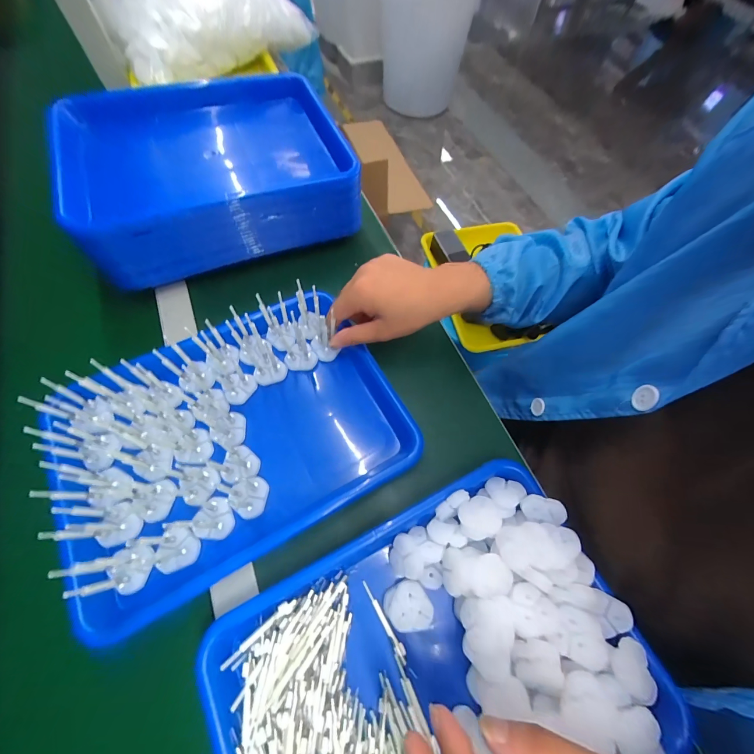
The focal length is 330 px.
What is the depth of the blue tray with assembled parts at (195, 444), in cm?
34.7
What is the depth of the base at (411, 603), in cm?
28.8
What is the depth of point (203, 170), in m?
0.395
